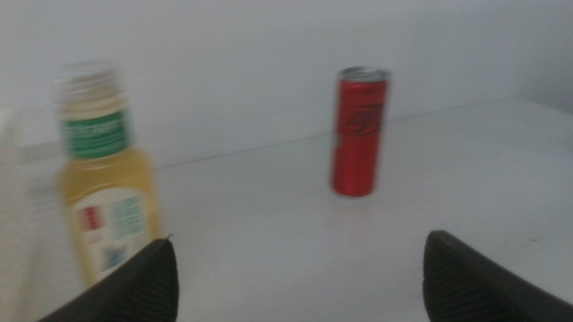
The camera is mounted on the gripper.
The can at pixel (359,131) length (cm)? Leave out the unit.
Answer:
14.9
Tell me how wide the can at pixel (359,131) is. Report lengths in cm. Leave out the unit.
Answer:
4.9
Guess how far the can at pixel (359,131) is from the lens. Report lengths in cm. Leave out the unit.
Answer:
43.9
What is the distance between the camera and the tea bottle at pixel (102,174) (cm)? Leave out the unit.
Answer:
27.3
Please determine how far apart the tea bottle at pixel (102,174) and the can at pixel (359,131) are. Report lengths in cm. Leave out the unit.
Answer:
26.4
